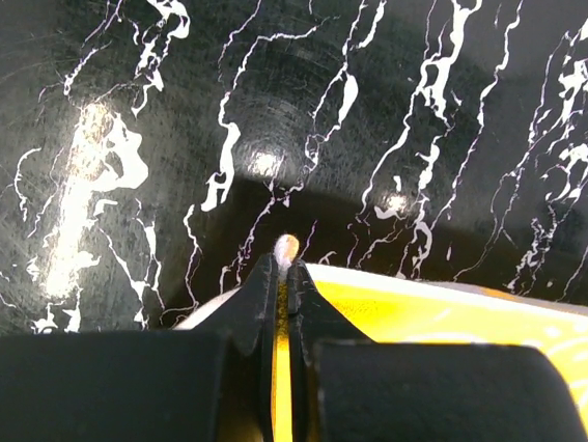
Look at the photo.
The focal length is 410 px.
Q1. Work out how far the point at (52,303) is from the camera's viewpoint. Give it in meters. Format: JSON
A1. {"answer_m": 0.228}

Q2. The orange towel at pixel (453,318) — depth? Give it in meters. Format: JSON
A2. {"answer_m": 0.177}

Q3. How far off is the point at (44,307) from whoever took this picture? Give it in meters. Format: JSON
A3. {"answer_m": 0.228}

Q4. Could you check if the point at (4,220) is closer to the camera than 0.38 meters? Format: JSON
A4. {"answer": true}

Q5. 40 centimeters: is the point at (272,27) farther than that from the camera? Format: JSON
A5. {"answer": false}

